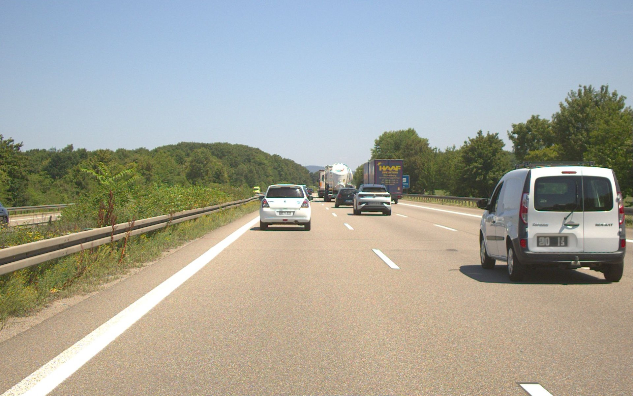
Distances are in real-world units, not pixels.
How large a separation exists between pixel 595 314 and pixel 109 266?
8786 millimetres

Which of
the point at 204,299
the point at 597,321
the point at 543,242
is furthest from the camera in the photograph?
the point at 543,242

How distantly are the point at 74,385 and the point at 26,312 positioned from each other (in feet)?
14.6

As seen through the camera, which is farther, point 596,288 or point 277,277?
point 277,277

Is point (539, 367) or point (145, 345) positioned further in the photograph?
point (145, 345)

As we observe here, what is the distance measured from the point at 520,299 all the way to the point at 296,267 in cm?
652

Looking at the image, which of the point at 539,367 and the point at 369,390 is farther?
the point at 539,367

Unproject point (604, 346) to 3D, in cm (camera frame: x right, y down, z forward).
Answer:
(277, 144, 1076)

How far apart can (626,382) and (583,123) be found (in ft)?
211

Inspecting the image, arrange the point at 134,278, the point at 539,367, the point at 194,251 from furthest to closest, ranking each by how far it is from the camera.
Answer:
1. the point at 194,251
2. the point at 134,278
3. the point at 539,367

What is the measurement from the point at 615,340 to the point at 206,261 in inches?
471

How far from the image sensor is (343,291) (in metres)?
16.2

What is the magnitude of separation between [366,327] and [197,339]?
2013 mm

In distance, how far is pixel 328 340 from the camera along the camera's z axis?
11163mm

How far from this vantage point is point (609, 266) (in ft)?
52.5

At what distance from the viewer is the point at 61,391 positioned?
8336 millimetres

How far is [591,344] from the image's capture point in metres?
10.9

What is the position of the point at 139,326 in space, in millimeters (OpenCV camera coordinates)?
(-1874, 1410, 12138)

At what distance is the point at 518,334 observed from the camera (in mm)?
11661

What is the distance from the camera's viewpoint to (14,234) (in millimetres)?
15076

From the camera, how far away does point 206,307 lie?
14.0 m

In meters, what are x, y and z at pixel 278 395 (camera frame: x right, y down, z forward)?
(-0.26, 1.45, 8.18)

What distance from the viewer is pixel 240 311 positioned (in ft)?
44.8
